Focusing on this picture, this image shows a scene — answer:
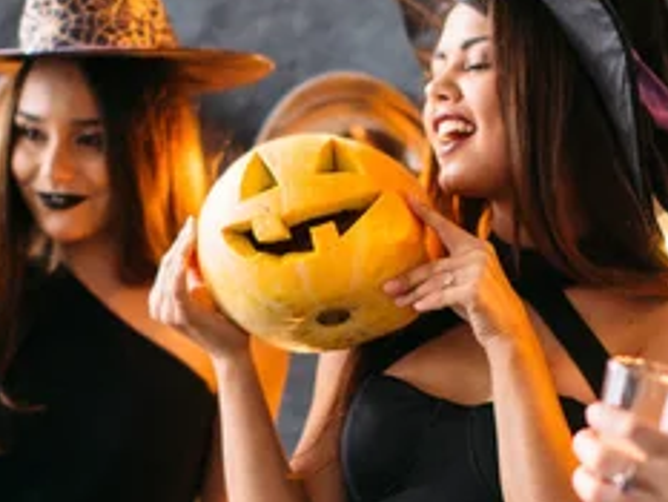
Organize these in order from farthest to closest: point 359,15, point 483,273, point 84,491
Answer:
point 359,15, point 84,491, point 483,273

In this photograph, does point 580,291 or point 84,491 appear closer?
point 580,291

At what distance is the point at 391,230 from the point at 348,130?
1.30 meters

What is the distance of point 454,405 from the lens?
8.10 feet

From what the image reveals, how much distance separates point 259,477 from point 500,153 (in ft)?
1.72

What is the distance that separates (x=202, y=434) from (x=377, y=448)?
2.32 feet

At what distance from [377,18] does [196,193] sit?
0.68m

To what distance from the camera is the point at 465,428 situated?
2.44m

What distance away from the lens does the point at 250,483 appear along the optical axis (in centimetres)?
252

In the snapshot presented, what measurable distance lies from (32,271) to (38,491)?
381 millimetres

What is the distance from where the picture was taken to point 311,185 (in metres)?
2.36

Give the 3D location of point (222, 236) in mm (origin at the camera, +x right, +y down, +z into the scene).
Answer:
(-139, -18, 2405)

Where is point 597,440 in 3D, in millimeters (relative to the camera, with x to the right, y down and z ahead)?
(233, 167, 1709)

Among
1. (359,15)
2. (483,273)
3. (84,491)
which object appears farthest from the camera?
(359,15)

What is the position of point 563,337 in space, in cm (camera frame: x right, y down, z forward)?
(30, 11, 251)

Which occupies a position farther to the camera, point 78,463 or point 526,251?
point 78,463

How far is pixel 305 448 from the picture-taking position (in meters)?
2.64

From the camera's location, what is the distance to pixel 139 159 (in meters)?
3.14

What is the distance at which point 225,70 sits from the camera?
3.24 meters

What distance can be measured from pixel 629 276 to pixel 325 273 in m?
0.43

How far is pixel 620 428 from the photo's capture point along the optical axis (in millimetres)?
1694

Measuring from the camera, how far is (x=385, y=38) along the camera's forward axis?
369 cm

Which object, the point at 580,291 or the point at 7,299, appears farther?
the point at 7,299
